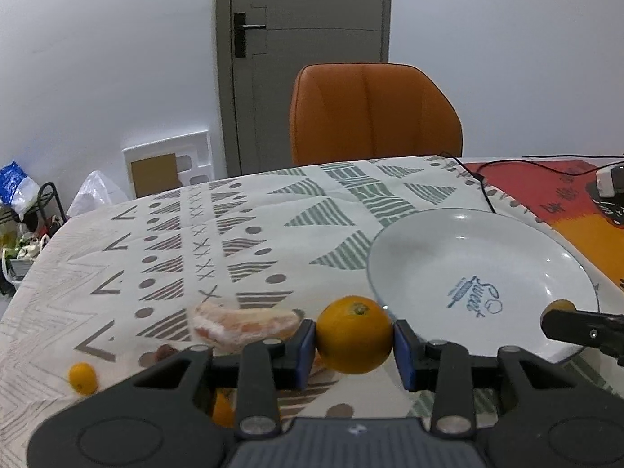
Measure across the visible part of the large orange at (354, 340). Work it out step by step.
Physical span: about 3.3 cm
Edges: (354, 296), (354, 373)
Span in the image = 373 - 296 = 77 px
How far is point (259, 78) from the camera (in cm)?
143.1
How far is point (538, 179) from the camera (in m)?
0.563
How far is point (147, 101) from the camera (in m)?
1.256
